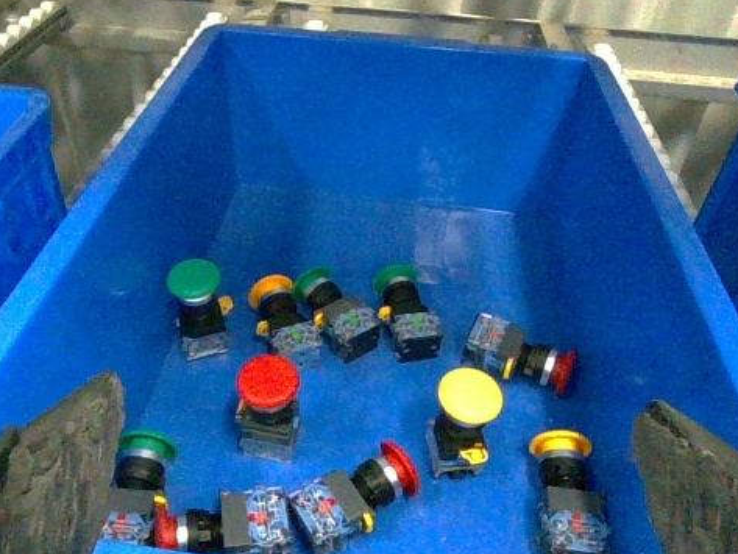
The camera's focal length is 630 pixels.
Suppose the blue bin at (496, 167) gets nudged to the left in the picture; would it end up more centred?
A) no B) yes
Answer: B
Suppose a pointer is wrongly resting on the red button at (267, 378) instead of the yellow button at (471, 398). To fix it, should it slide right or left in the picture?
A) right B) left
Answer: A
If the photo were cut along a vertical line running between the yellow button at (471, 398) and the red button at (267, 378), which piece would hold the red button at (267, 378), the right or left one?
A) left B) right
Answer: A
